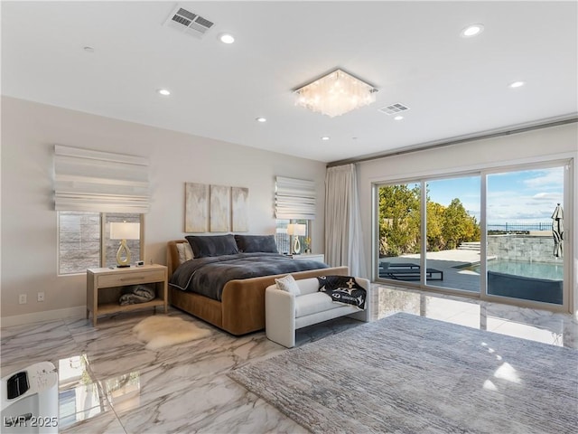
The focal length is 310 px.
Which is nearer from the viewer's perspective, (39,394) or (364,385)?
(39,394)

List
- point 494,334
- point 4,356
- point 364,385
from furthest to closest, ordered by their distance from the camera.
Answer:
1. point 494,334
2. point 4,356
3. point 364,385

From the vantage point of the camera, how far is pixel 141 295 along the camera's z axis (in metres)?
4.20

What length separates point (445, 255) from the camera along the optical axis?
19.0 feet

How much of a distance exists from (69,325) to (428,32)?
4760mm

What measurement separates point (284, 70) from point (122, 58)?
1.47m

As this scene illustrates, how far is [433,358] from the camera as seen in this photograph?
9.41 ft

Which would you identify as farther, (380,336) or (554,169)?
(554,169)

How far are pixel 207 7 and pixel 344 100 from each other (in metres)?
1.60

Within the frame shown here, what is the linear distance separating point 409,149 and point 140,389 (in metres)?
5.56

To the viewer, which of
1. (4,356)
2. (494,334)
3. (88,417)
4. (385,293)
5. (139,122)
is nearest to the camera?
(88,417)

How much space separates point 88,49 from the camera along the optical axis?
106 inches

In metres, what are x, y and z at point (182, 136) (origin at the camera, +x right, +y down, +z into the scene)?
(-1.71, -1.28, 5.05)

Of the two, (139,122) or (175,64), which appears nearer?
(175,64)

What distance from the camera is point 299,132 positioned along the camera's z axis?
5051 mm

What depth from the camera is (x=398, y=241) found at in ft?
21.3

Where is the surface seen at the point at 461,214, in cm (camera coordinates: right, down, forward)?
(308, -4, 559)

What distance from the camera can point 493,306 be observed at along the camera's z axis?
4.77 m

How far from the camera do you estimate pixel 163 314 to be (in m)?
4.26

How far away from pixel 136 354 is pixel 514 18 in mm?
4120

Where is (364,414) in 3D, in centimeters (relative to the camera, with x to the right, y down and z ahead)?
(49, 127, 202)

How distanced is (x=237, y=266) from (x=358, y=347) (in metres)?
1.66

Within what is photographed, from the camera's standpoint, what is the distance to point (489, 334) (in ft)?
11.4
